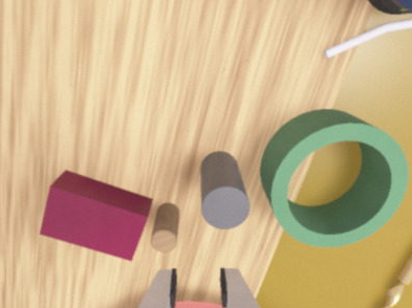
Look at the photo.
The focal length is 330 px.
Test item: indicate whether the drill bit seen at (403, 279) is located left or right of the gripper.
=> right
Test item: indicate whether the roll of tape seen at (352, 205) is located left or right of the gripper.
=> right
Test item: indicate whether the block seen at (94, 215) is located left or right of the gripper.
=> left
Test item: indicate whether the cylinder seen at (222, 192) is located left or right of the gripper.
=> right
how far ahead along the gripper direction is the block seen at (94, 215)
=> about 4.1 inches
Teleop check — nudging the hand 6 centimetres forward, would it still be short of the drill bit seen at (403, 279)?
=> yes
